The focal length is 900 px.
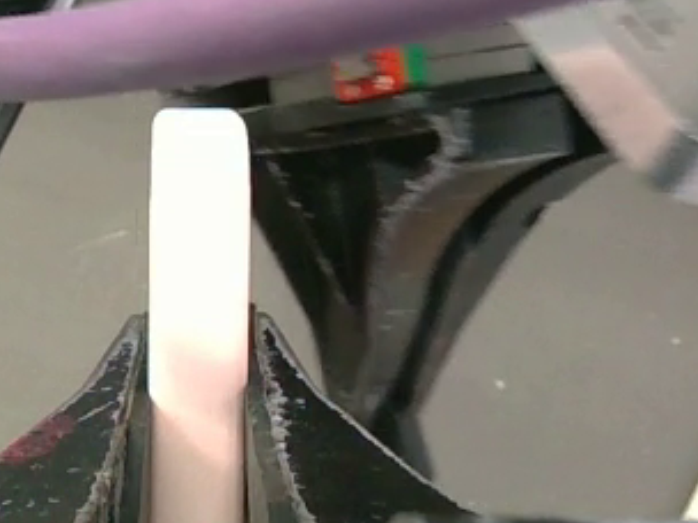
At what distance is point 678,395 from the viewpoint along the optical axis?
49.5 centimetres

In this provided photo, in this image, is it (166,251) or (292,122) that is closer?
(166,251)

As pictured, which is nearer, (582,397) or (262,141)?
(262,141)

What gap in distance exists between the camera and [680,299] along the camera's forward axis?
522 millimetres

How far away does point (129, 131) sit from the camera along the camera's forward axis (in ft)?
1.584

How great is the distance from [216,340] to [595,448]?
1.306ft

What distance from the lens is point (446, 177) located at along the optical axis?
14.7 centimetres

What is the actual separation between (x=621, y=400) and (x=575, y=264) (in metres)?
0.077

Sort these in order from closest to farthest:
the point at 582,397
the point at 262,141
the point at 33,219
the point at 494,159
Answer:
the point at 494,159
the point at 262,141
the point at 33,219
the point at 582,397

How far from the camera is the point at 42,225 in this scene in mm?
447

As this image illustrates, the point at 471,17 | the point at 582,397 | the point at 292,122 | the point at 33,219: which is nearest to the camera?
the point at 471,17

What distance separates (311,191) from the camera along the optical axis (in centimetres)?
20.5

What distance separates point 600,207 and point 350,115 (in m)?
0.410

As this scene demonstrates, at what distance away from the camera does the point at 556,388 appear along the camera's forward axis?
18.87 inches

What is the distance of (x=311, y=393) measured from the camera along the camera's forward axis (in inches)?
4.35

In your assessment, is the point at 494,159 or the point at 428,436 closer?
the point at 494,159

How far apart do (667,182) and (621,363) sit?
408 millimetres

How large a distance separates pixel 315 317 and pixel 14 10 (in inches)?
14.04

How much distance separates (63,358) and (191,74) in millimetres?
378

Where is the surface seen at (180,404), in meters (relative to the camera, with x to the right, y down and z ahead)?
(-0.020, 0.017, 0.106)

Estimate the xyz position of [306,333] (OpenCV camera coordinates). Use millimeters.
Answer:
(-22, 36, 454)

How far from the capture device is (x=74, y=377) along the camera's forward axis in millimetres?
419

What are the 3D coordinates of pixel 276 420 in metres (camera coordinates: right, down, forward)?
(-0.008, 0.017, 0.100)
